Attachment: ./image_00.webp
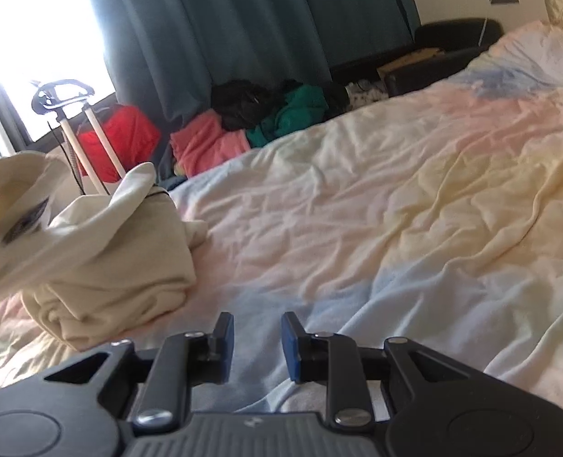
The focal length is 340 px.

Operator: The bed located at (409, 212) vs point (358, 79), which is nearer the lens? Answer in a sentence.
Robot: Of point (358, 79) and the bed located at (409, 212), the one nearer the lens is the bed located at (409, 212).
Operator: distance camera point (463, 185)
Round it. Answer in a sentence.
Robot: The estimated depth of point (463, 185) from the camera is 38 cm.
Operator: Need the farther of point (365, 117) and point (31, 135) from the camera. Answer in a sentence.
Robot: Of the pair point (365, 117) and point (31, 135), the one farther out is point (31, 135).
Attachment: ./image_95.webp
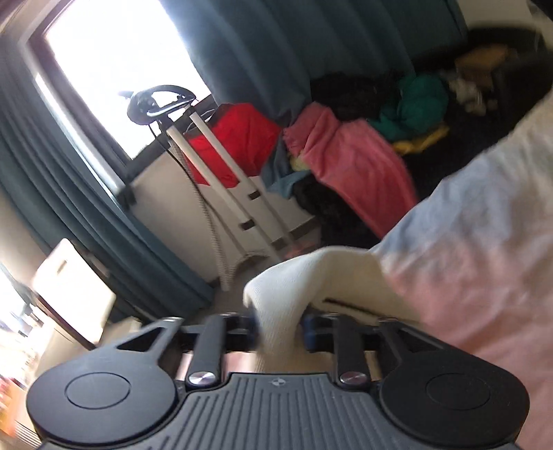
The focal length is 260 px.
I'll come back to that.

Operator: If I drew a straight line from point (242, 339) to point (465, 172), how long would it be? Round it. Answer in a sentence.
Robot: The vector from point (242, 339) to point (465, 172) has a length of 35 cm.
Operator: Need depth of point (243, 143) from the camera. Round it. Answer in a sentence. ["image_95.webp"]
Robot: From the look of it, point (243, 143) is 88 cm from the camera.
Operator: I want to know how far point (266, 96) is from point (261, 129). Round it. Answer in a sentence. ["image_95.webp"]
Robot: Point (261, 129) lies at a distance from point (266, 96) of about 27 cm.
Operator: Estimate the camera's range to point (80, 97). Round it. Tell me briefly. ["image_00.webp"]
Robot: Point (80, 97) is at a depth of 105 cm.
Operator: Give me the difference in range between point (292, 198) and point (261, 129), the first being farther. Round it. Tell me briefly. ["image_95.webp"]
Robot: The range offset of point (292, 198) beyond point (261, 129) is 20 cm.
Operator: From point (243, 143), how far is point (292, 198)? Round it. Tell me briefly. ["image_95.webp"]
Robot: The distance from point (243, 143) to point (292, 198) is 32 cm.
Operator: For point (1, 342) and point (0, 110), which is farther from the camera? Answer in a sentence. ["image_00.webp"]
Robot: Between point (0, 110) and point (1, 342), the one that lies farther from the camera is point (0, 110).
